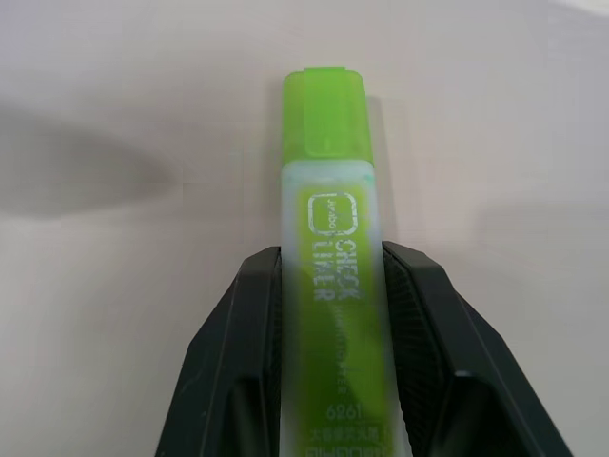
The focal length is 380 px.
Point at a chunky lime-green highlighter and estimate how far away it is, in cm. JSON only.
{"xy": [330, 237], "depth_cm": 8.6}
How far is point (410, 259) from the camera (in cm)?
8.0
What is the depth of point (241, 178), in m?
0.119
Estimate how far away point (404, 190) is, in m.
0.120
